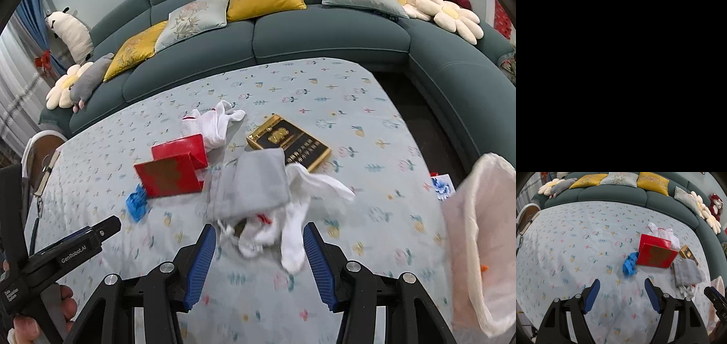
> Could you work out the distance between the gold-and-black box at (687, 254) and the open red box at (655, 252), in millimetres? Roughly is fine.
151 millimeters
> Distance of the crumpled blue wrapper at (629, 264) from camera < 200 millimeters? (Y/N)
Y
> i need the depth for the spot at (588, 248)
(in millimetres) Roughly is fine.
192 millimeters
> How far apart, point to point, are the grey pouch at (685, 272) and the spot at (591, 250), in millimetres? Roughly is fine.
250 millimeters
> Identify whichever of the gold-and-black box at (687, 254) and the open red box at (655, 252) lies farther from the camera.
the gold-and-black box
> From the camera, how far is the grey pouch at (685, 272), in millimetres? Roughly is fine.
159 millimeters
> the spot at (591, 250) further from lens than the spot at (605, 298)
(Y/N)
Y
